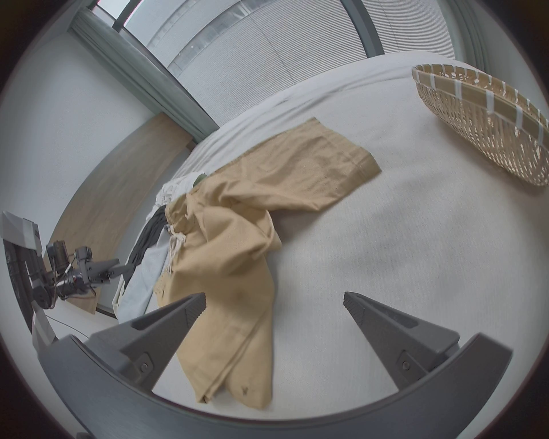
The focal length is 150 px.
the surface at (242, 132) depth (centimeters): 52
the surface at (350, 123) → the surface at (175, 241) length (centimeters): 42
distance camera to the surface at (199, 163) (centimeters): 63
